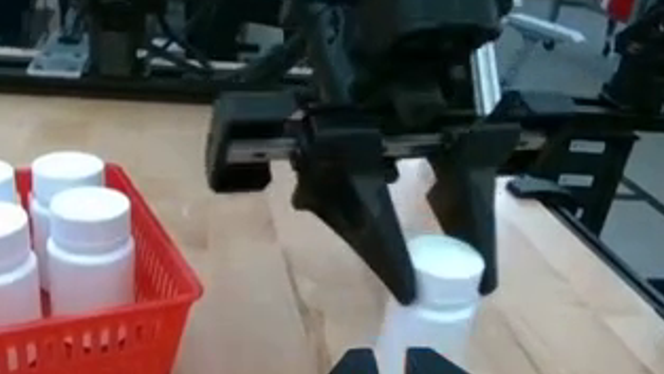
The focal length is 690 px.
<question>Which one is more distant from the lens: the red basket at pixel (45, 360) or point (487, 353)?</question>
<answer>Point (487, 353).</answer>
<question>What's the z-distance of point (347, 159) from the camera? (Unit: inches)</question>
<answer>11.9 in.</answer>
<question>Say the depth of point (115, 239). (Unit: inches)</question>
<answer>11.9 in.</answer>
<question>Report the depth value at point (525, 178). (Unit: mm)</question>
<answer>622 mm.</answer>
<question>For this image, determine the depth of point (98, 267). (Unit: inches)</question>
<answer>11.7 in.</answer>
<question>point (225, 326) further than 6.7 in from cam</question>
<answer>Yep.</answer>
